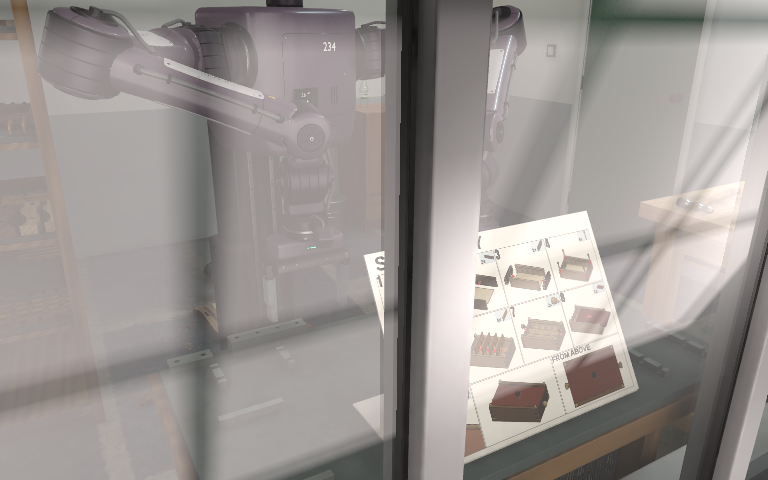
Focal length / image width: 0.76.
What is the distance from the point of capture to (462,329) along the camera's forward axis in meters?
0.505

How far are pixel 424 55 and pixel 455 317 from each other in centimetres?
21.5

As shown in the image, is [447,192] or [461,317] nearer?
[447,192]

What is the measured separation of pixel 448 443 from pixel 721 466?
598 mm

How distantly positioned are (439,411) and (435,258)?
15.0 cm

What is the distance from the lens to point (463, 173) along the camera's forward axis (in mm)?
454

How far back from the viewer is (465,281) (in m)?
0.490

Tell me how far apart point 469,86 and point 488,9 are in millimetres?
55

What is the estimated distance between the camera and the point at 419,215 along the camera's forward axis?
0.465 metres

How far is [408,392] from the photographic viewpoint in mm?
529

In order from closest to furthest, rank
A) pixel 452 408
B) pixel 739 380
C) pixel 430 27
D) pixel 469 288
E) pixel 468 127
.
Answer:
pixel 430 27, pixel 468 127, pixel 469 288, pixel 452 408, pixel 739 380

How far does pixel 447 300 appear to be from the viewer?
0.486 metres

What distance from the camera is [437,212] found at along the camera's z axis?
453 millimetres

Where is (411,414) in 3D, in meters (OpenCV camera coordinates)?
(0.025, 0.160, 0.535)

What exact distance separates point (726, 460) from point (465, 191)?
0.724 metres

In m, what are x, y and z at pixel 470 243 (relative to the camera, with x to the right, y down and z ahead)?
(0.071, 0.003, 0.480)

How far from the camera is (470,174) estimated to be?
0.458 m

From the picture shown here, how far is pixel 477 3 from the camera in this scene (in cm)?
41.4

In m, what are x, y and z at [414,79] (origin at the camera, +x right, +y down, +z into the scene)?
(0.023, -0.120, 0.435)

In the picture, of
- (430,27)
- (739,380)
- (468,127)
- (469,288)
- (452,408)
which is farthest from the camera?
(739,380)

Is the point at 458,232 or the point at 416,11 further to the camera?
the point at 458,232
